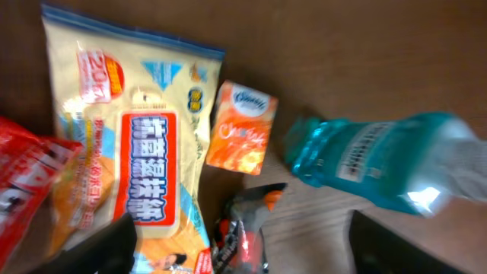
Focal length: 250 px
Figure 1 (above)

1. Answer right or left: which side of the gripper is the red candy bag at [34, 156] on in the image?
left
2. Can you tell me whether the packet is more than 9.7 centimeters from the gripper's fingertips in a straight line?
Yes
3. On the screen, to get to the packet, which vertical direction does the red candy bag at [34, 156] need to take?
up
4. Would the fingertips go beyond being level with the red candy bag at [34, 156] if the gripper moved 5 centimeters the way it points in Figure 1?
No
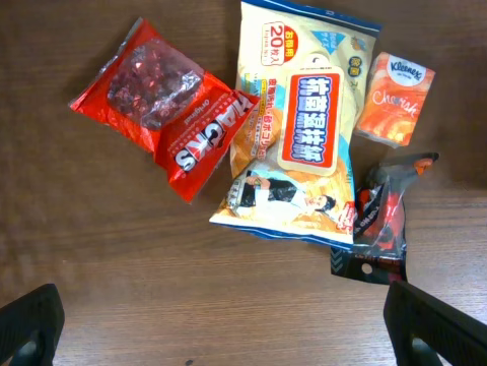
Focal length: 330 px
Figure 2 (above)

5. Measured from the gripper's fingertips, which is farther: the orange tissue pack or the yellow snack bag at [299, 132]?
orange tissue pack
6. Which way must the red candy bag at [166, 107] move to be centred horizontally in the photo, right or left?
right
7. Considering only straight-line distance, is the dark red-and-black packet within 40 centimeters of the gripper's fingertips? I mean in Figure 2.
Yes
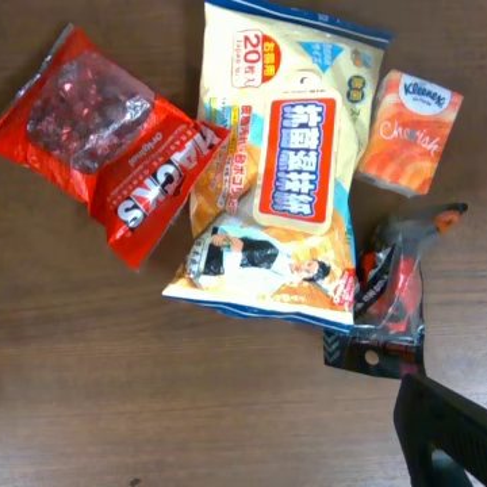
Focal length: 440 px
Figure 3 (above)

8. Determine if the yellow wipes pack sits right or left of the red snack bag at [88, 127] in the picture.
right
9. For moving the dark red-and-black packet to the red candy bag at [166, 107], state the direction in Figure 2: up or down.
up
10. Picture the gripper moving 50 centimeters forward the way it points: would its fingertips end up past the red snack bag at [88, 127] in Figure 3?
Yes
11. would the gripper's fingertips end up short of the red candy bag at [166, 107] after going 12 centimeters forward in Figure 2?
Yes
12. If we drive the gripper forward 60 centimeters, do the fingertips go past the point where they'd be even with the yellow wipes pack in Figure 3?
Yes
